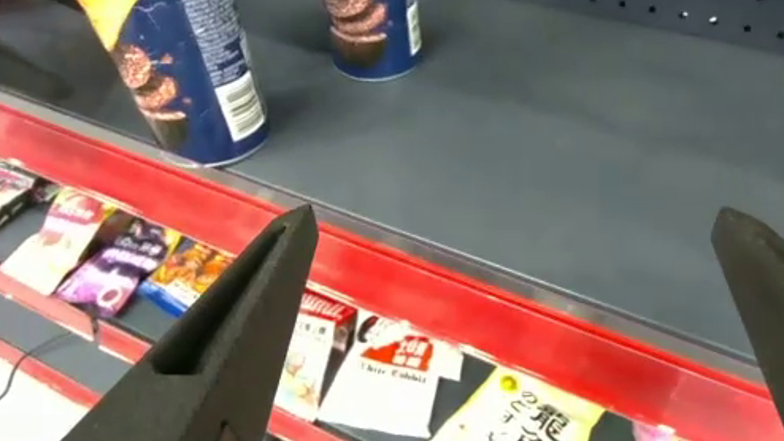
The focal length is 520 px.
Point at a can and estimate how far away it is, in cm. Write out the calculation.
Location: (154, 0)
Edges: (121, 72), (235, 6)
Apparent size = √((235 - 121)² + (72 - 6)²) = 132 px
Actual size ≈ 6.3 cm
Distance from the camera = focal length × actual size / apparent size = 520 × 6.3 / 132 = 24.8 cm
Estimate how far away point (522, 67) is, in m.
0.379
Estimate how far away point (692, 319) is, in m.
0.232
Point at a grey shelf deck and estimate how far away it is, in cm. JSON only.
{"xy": [557, 151], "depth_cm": 31.4}
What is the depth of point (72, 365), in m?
1.141
